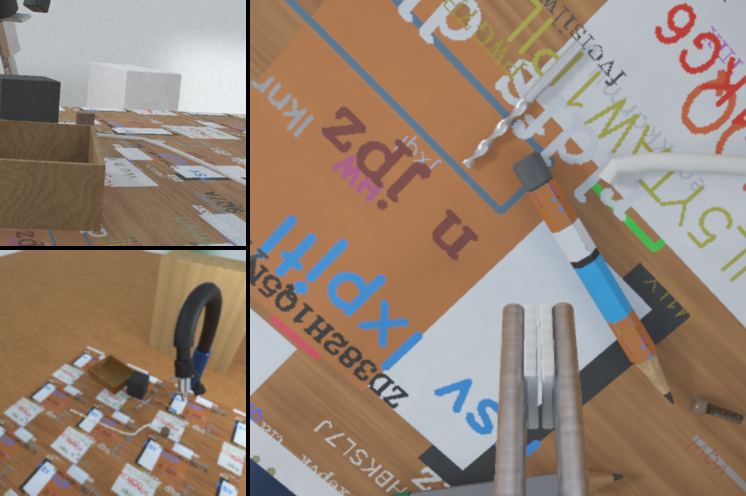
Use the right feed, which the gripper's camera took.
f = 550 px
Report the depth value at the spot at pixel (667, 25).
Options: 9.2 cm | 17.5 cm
17.5 cm
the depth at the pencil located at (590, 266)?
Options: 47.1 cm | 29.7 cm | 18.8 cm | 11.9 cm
18.8 cm
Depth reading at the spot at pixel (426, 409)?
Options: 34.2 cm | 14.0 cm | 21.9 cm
21.9 cm
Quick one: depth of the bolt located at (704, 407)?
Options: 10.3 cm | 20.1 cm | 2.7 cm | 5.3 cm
20.1 cm
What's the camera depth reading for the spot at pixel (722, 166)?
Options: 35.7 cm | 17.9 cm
17.9 cm
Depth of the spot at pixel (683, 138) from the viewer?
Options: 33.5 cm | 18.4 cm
18.4 cm
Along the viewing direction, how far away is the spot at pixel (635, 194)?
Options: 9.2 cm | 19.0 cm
19.0 cm
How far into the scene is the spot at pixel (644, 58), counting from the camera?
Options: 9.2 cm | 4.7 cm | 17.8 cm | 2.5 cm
17.8 cm
